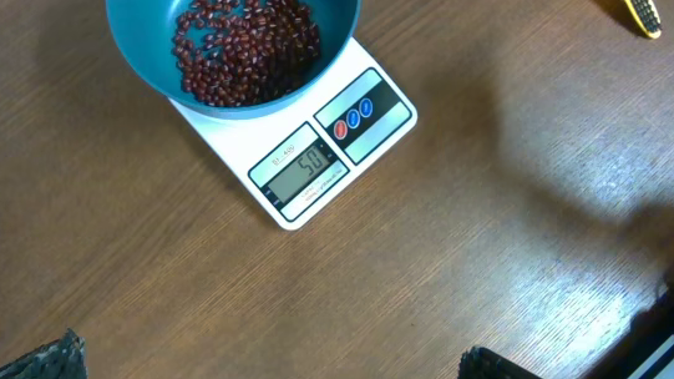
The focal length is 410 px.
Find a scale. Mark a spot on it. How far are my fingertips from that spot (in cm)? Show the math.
Where the fingertips would meet: pixel (274, 365), depth ≈ 9.5 cm
Scale: pixel (298, 152), depth ≈ 33.4 cm
Ahead = object depth - fingertip depth = 33.4 - 9.5 = 23.9 cm
Right of the fingertips ≈ 1.7 cm
Down from the fingertips ≈ -9.1 cm
Distance = √(ahead² + right² + down²) = √(23.9² + 1.7² + (-9.1)²) = 25.6 cm
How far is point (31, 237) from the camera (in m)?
0.35
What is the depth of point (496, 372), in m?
0.09
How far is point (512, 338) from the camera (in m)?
0.34
